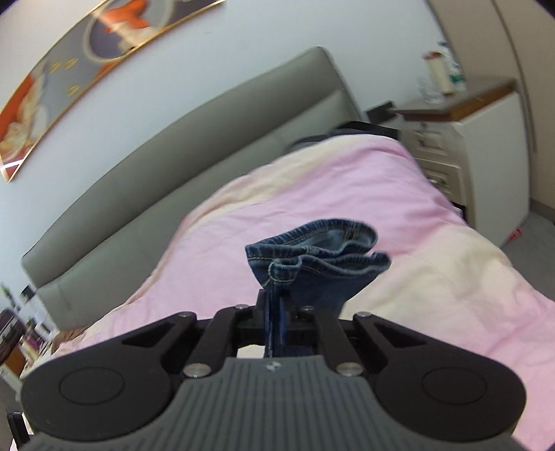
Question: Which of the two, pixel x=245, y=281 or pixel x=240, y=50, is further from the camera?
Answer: Pixel x=240, y=50.

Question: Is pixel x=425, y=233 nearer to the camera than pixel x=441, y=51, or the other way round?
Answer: Pixel x=425, y=233.

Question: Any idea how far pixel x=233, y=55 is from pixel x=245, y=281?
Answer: Around 861 millimetres.

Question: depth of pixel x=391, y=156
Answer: Around 573 millimetres.

